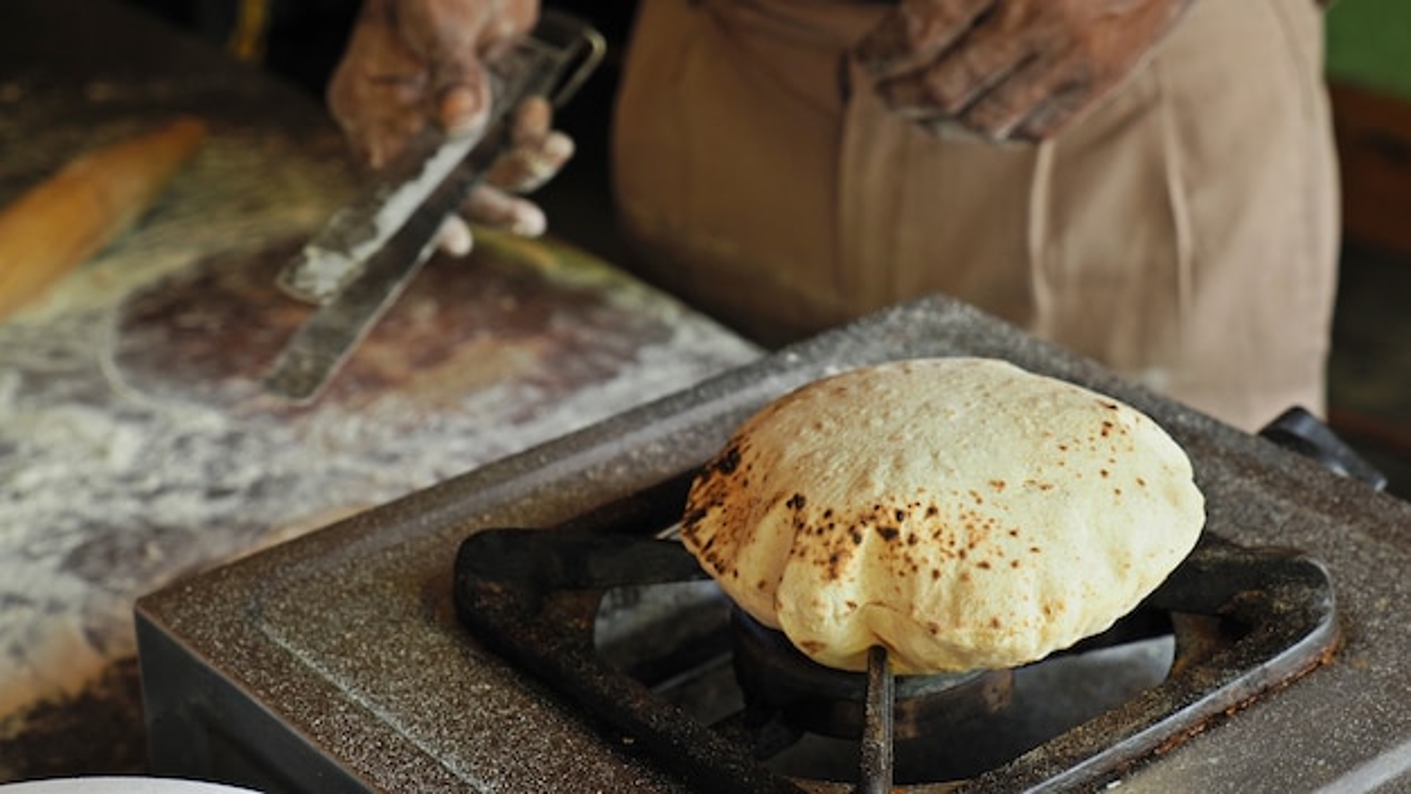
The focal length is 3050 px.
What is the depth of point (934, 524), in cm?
94.2
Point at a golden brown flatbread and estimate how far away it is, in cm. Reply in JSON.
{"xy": [943, 513], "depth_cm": 94.5}
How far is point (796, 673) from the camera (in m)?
0.990
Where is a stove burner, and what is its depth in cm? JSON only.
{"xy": [848, 691], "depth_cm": 99.0}
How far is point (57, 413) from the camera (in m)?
1.341
